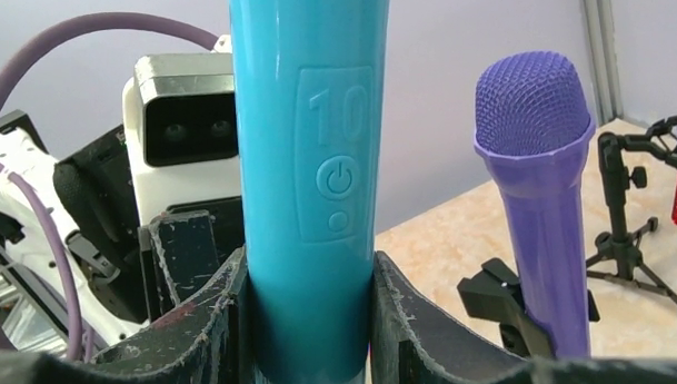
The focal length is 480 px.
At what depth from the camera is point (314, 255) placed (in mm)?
107

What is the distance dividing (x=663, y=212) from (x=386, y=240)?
386 millimetres

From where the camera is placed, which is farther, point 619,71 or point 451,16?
point 619,71

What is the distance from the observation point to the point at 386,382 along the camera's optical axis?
0.100 meters

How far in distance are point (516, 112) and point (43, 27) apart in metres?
0.671

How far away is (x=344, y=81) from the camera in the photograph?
0.312 ft

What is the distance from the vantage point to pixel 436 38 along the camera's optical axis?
0.765 metres

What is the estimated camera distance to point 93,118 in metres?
0.689

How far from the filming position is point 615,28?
78.8cm

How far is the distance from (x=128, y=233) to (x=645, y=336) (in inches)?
19.53

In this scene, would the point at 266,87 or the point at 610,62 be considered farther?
the point at 610,62

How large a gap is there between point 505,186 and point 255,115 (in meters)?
0.150

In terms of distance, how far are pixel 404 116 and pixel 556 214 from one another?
0.604 meters

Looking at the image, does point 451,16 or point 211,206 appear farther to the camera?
point 451,16

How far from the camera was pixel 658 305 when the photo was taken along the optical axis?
50.9 cm

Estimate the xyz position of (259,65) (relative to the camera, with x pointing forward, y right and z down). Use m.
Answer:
(0.094, -0.016, -0.025)

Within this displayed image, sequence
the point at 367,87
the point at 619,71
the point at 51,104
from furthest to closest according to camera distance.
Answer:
the point at 619,71, the point at 51,104, the point at 367,87

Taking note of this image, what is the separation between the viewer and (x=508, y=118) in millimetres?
196

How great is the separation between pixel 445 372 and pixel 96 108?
28.98 inches

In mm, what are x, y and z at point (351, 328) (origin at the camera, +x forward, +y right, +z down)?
(118, 3, 34)

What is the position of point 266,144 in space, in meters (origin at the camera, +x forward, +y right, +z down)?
(0.100, -0.015, -0.010)

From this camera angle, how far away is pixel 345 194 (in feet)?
0.343

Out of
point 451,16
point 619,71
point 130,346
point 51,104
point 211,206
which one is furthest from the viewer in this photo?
point 619,71
